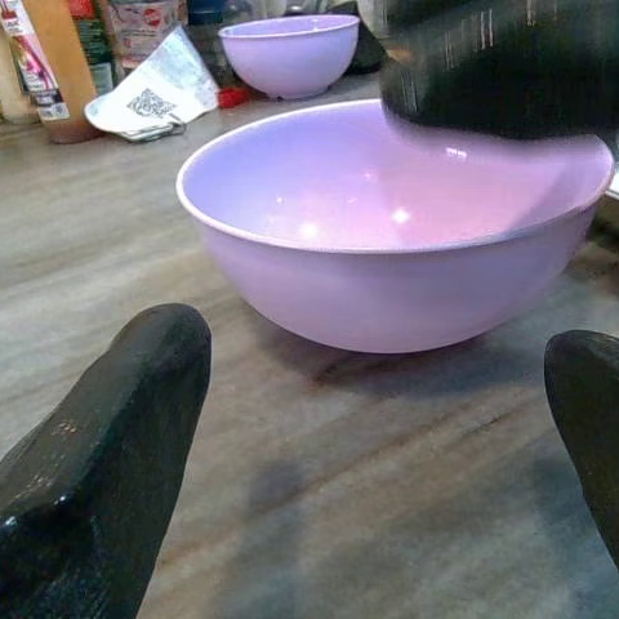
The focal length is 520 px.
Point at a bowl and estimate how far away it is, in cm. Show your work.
Position in the image: (288, 57)
Opposite edges: (231, 64), (353, 51)
Size in pixels = sqrt((353 - 231)^2 + (64 - 51)^2) = 123 px
Physical size ≈ 11.9 cm
Distance = focal length * physical size / size in pixels = 520 * 11.9 / 123 = 50.3 cm
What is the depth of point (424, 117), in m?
0.088
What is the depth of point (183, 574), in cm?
12.9
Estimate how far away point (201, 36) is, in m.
0.534
